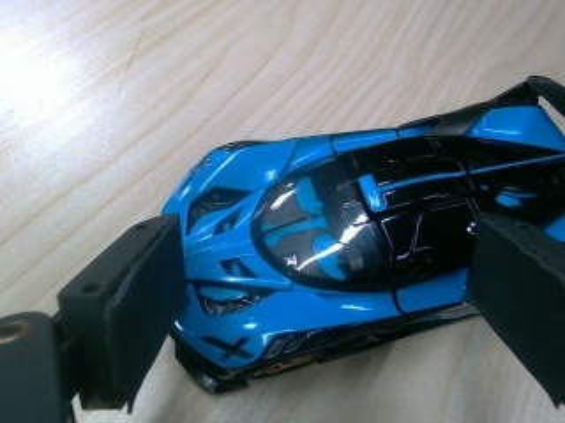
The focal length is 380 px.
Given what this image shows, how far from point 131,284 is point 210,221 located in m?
0.043

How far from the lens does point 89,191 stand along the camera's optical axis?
137 millimetres

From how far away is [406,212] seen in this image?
0.099m

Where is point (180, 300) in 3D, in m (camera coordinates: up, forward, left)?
(-0.021, 0.089, 0.023)

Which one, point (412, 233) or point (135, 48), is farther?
point (135, 48)

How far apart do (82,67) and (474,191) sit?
166mm

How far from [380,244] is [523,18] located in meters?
0.198

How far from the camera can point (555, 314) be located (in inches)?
2.43

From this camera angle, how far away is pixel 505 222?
80 millimetres

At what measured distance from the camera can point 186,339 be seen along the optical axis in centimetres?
8.9

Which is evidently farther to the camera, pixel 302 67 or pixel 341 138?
pixel 302 67

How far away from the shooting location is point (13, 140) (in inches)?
5.77

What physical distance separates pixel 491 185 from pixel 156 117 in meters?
0.125

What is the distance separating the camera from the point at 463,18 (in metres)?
0.208

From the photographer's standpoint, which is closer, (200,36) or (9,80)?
(9,80)

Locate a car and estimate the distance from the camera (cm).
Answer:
[375,230], 9.9 cm

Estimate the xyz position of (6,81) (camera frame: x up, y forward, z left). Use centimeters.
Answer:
(5.4, 16.2, 11.6)

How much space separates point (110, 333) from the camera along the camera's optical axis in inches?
2.45
